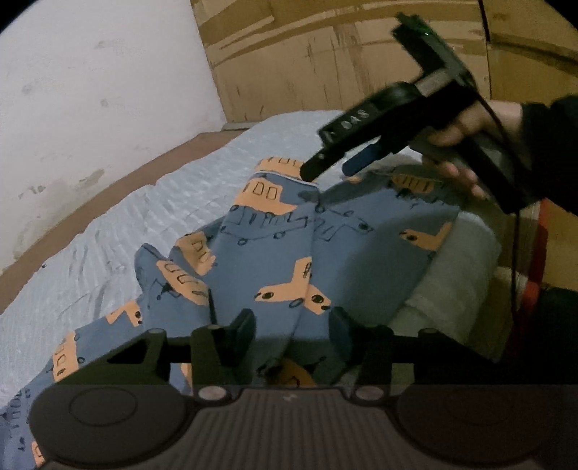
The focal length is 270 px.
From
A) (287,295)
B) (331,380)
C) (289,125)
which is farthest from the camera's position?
(289,125)

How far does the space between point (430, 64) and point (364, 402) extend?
0.243m

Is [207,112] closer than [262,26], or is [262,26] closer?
[262,26]

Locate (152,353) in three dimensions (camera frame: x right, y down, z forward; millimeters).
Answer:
(-47, 34, 76)

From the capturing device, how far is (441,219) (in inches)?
7.68

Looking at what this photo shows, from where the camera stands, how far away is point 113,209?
1.564ft

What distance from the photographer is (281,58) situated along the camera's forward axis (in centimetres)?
81.4

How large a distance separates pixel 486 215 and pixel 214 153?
1.832 feet

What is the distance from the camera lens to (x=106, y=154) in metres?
1.014

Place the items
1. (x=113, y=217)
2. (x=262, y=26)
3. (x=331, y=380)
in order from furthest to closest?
(x=262, y=26) → (x=113, y=217) → (x=331, y=380)

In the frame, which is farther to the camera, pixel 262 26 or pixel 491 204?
pixel 262 26

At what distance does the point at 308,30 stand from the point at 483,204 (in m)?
0.820

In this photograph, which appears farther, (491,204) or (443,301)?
(491,204)

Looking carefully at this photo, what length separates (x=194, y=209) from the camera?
1.214 ft

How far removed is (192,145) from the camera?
108.3 cm

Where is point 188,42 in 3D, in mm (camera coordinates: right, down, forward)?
(-550, -1105, 1021)

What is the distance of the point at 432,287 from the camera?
153mm

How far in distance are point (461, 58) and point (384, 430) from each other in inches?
27.88

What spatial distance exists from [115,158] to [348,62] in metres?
1.118

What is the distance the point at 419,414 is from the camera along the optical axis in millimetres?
47

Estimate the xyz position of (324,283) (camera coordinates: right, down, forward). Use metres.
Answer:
(0.023, 0.023, 0.186)

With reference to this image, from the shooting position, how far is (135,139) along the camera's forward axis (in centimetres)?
108.7

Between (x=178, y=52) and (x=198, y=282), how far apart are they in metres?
1.440
